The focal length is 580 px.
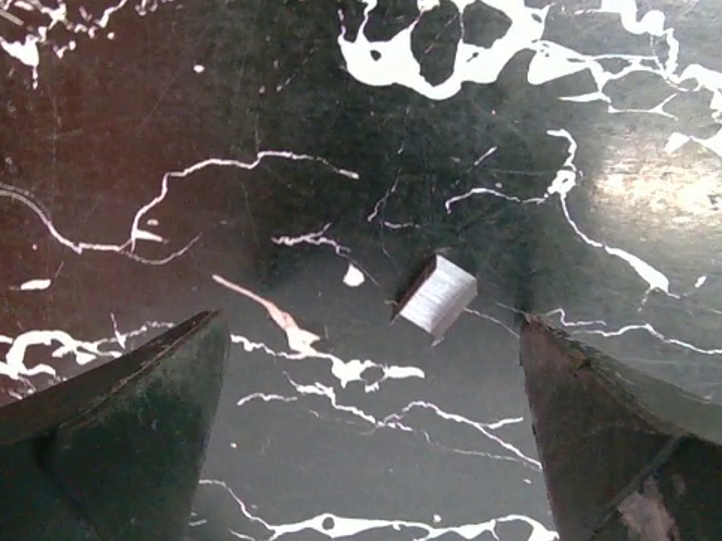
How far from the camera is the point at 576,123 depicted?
0.422 feet

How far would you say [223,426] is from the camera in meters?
0.189

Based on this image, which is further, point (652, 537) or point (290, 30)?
point (290, 30)

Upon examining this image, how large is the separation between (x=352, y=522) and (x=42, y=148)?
5.90 inches

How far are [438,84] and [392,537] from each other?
0.495 ft

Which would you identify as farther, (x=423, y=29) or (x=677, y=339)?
(x=677, y=339)

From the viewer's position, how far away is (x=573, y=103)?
4.99 inches

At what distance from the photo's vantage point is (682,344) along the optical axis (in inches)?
5.90

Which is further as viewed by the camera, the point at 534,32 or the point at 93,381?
the point at 534,32

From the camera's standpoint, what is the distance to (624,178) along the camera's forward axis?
0.133 meters

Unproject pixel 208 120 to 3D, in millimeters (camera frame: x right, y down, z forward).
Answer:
(-37, -37, 142)

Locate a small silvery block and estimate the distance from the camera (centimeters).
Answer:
(434, 298), 15.5 centimeters

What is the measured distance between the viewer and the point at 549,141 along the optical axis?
131 mm

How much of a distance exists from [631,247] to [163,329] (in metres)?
0.131

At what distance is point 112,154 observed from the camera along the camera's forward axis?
15.0 cm

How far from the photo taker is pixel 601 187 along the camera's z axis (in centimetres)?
13.4

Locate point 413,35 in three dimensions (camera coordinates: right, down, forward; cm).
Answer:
(1.1, -5.2, 12.5)

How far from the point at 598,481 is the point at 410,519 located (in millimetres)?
111
